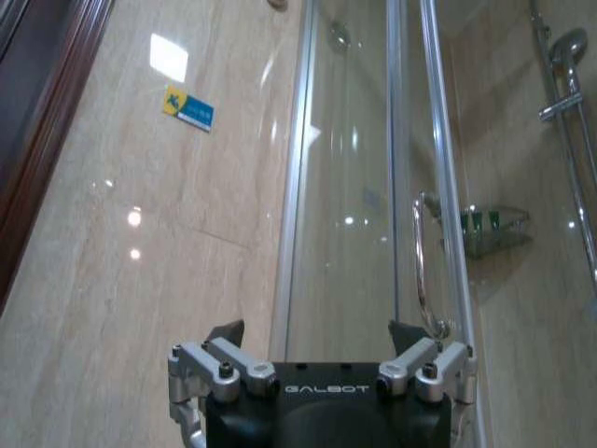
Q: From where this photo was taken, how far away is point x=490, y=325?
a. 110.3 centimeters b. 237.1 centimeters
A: a
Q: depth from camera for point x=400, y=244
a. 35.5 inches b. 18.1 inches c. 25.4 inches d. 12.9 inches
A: b
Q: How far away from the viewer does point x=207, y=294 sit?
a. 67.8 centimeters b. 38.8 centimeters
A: a
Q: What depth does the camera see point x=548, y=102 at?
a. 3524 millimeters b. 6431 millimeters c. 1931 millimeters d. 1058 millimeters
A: d
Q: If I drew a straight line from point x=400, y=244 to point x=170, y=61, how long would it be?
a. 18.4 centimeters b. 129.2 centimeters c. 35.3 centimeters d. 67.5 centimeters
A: d
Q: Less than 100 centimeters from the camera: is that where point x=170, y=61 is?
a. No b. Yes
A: b
